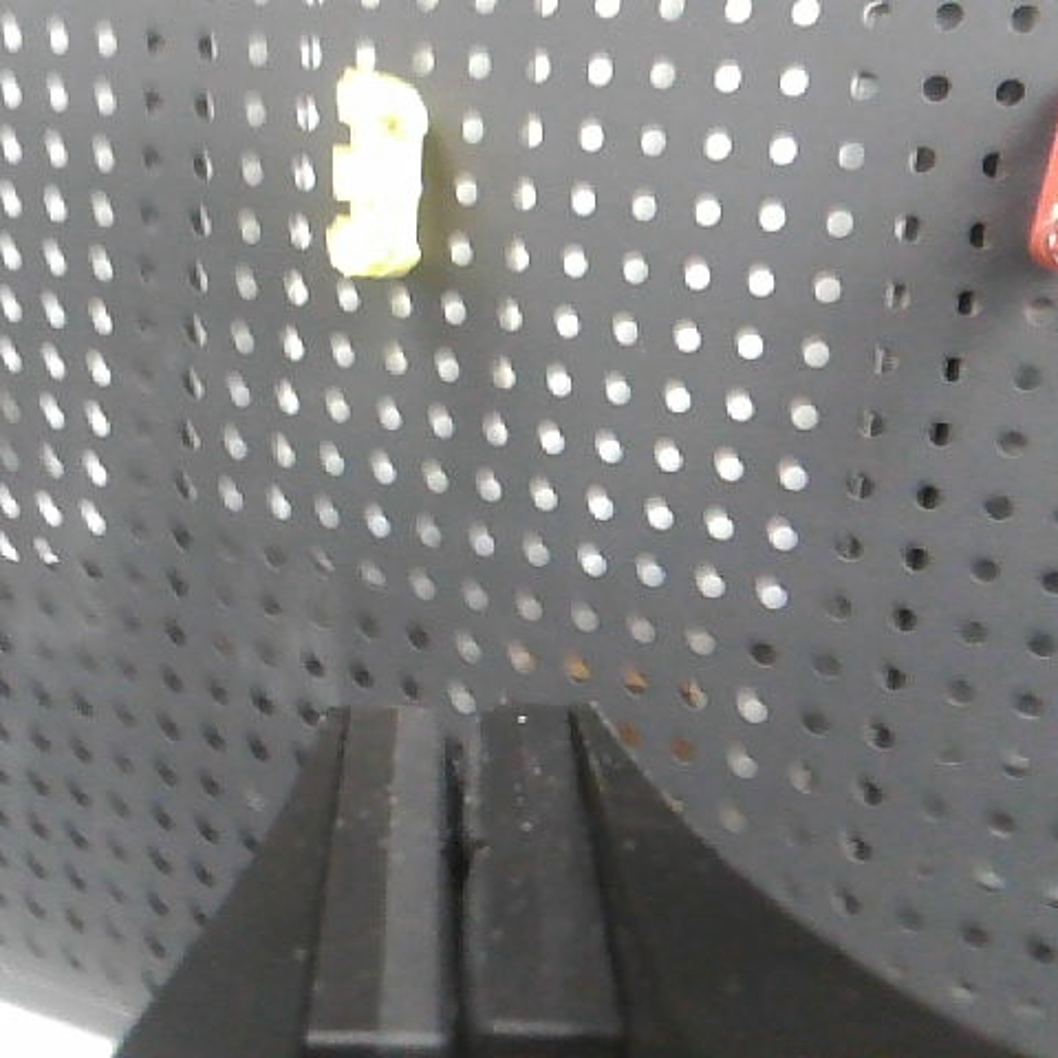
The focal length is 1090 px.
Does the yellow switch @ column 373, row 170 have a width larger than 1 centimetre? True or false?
true
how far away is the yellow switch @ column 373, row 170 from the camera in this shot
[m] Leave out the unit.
0.276
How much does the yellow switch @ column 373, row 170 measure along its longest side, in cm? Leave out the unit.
5.3
